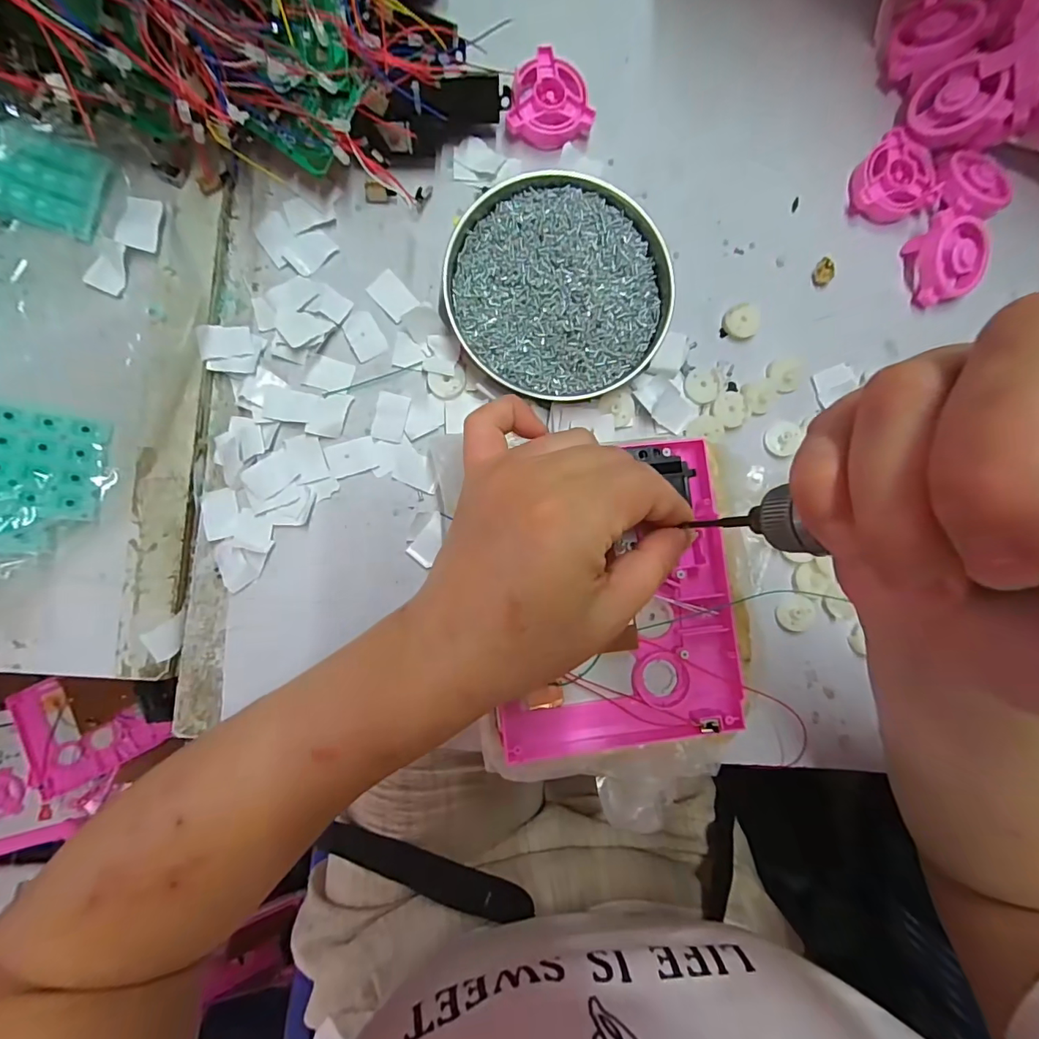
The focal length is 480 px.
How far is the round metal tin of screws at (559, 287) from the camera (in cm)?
29.6
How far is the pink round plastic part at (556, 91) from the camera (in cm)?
30.4
